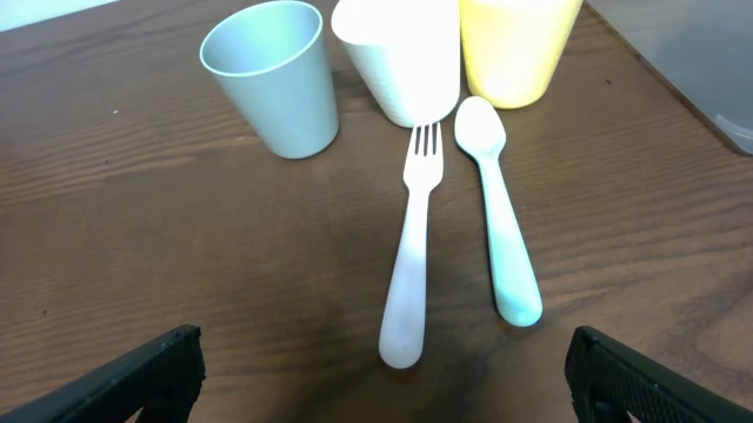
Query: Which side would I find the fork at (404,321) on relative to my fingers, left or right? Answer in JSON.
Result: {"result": "right"}
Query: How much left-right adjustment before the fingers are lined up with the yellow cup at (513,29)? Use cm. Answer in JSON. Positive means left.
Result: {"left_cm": -8}
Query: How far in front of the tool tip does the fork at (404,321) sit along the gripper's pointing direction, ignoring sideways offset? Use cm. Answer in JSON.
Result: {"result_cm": 8}
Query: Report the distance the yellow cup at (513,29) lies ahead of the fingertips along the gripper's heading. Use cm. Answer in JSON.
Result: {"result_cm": 17}
